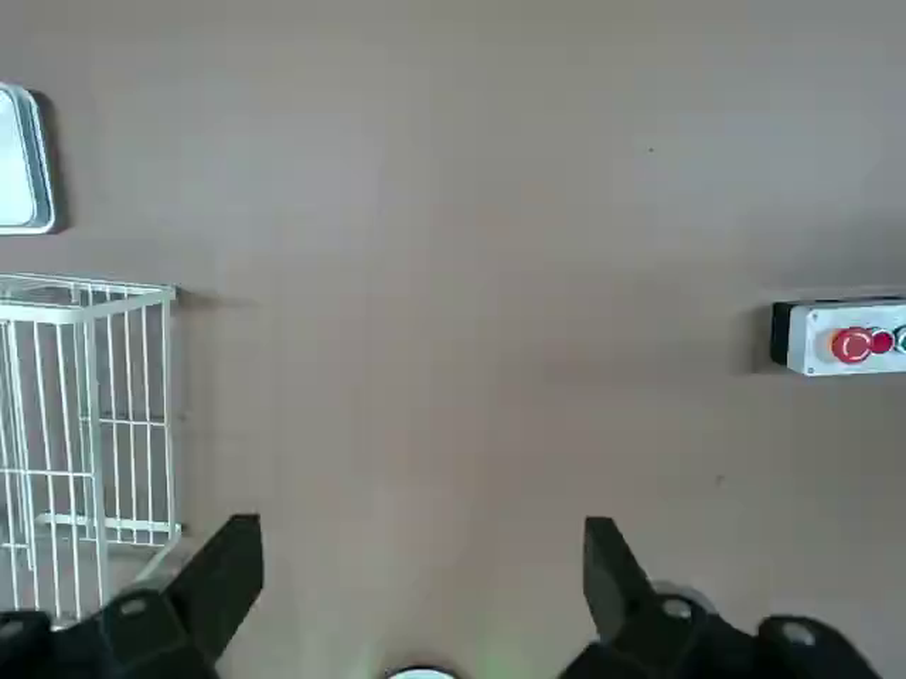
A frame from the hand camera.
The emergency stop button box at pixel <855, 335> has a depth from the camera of 55.1 cm.
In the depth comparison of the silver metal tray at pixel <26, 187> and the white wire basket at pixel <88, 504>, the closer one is the silver metal tray.
